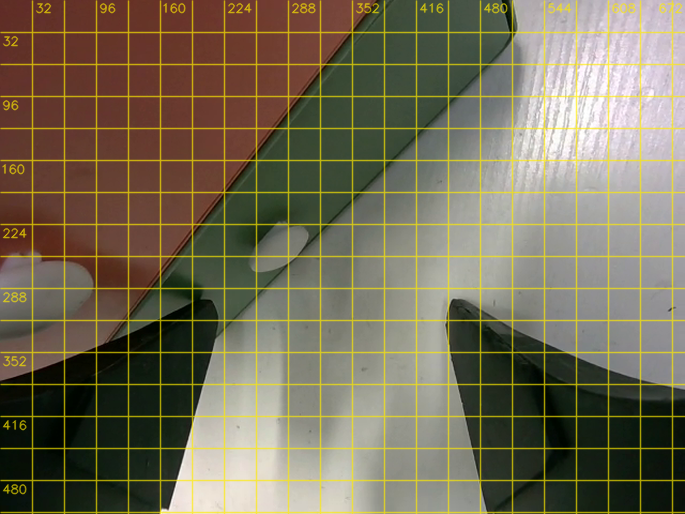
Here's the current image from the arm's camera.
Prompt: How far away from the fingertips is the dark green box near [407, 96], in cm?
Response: 7.4 centimetres

